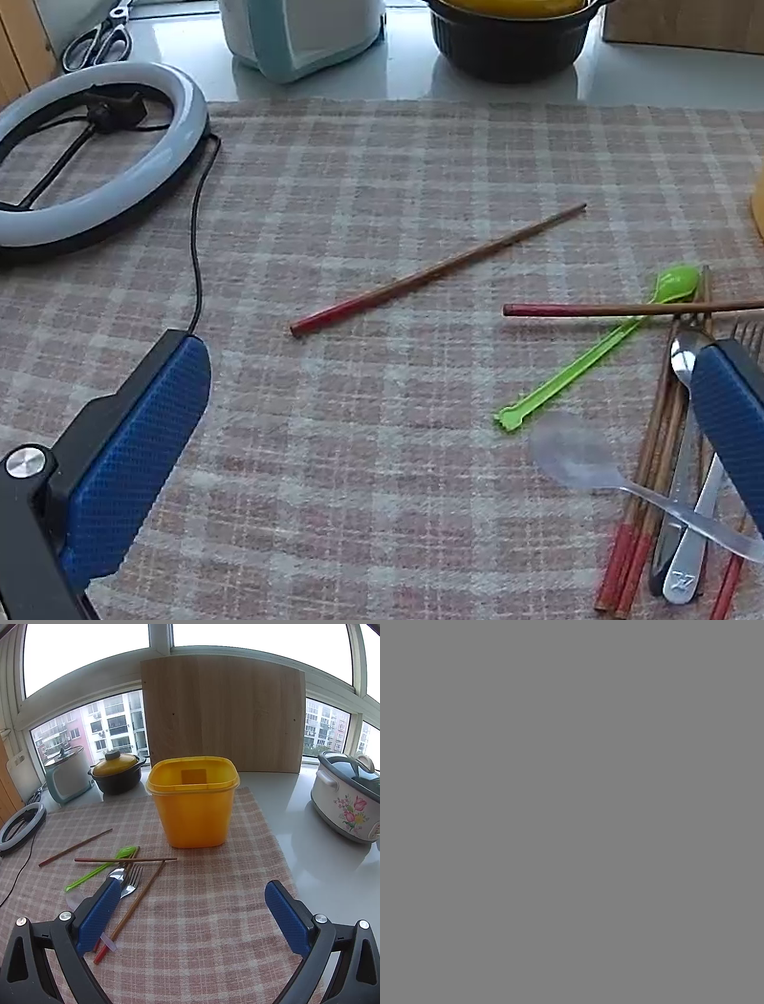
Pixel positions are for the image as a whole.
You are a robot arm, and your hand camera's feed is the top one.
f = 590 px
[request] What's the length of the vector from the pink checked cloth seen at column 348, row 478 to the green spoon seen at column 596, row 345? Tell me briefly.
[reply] About 160 millimetres apart.
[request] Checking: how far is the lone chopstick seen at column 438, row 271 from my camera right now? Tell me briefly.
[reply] Around 372 millimetres.
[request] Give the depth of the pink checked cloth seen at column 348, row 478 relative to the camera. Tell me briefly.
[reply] 302 millimetres from the camera.
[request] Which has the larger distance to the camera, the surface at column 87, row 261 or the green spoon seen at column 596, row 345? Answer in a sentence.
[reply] The surface at column 87, row 261 is deeper.
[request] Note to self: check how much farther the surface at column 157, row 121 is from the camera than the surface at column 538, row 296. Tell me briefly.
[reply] Close to 131 millimetres.
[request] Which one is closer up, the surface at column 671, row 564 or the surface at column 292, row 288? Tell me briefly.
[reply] The surface at column 671, row 564, it seems.
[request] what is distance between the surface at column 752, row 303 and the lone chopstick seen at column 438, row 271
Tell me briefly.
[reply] About 207 millimetres apart.
